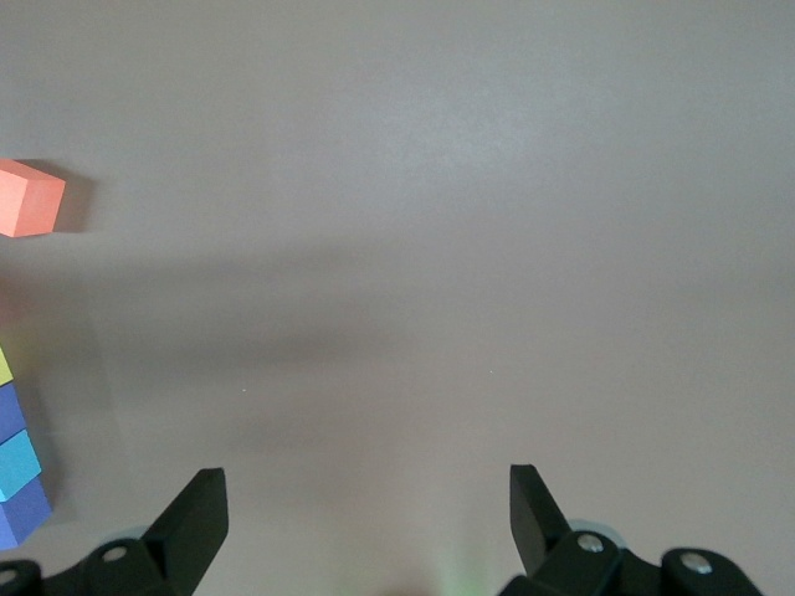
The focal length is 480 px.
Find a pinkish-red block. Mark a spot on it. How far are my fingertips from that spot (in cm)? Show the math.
Where the fingertips would meet: at (368, 474), depth ≈ 16.4 cm
Pinkish-red block: at (31, 193), depth ≈ 48.1 cm
Ahead = object depth − fingertip depth = 48.1 − 16.4 = 31.7 cm
Right of the fingertips ≈ -36.2 cm
Down from the fingertips ≈ -16.8 cm
Total distance = √(ahead² + right² + down²) = √(31.7² + (-36.2)² + (-16.8)²) = 51.0 cm
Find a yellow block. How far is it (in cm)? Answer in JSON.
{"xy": [6, 378], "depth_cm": 57.0}
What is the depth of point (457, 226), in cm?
55.7
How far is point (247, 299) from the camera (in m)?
0.567
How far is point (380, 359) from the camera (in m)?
0.591
